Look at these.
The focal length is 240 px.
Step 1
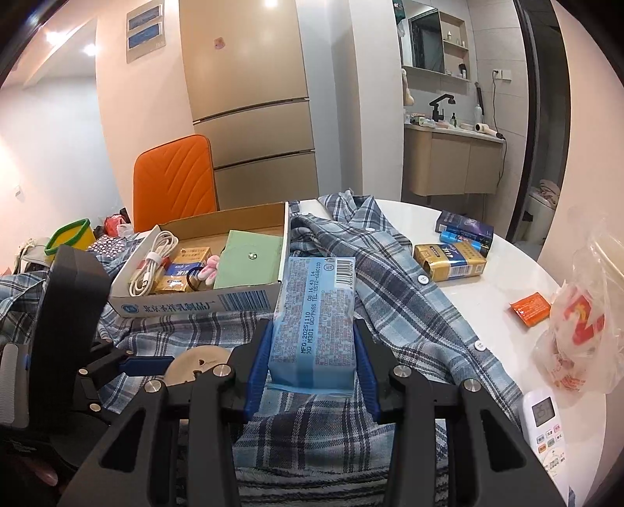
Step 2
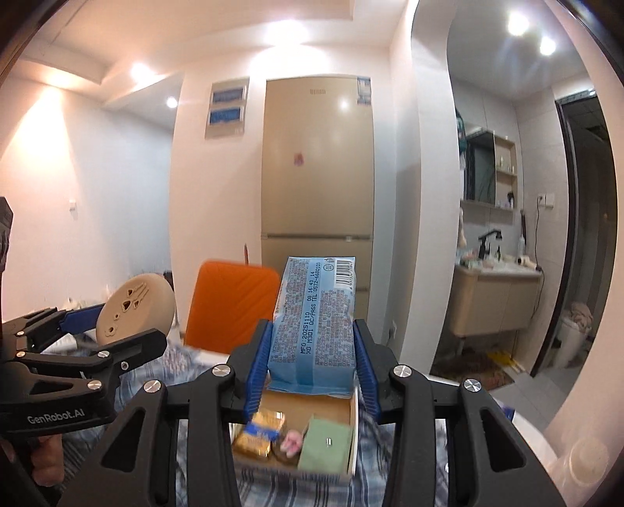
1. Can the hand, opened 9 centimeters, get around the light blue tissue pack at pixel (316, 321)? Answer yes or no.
yes
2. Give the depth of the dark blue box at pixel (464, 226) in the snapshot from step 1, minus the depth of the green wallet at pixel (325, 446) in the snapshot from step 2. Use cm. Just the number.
5.2
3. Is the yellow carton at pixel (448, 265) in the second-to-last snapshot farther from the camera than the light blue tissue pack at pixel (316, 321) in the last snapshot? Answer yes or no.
yes
